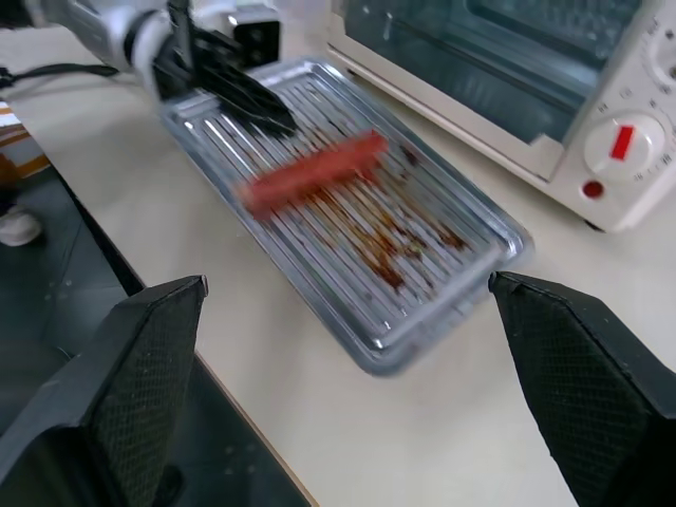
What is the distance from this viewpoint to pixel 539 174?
323mm

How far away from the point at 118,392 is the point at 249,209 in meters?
0.206

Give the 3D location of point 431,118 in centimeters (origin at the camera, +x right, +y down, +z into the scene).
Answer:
(8.8, -11.9, 36.7)

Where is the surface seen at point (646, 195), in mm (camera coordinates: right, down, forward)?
(206, -37, 269)

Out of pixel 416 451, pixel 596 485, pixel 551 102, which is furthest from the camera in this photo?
pixel 551 102

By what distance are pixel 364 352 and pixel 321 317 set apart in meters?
0.031

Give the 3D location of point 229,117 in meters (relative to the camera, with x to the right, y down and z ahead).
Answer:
(-0.071, -0.094, 0.288)

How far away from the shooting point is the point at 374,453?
0.218 m

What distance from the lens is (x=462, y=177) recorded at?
0.282m

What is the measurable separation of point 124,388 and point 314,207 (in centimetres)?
21.6

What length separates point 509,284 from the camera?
3.73 inches

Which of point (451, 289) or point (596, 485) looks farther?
point (451, 289)

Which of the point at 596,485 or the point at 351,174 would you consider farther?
the point at 351,174

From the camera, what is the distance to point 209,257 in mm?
302

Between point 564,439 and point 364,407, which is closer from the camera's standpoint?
point 564,439

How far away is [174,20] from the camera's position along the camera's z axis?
256 millimetres

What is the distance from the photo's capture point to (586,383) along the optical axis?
6.7 centimetres

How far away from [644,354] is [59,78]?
54.3cm

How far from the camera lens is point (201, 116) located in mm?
285

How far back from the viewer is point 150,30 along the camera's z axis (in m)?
0.273

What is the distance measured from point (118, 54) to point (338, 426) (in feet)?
0.930

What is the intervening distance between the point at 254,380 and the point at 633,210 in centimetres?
27.6

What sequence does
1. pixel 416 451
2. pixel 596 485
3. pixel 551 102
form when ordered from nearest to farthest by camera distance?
pixel 596 485
pixel 416 451
pixel 551 102
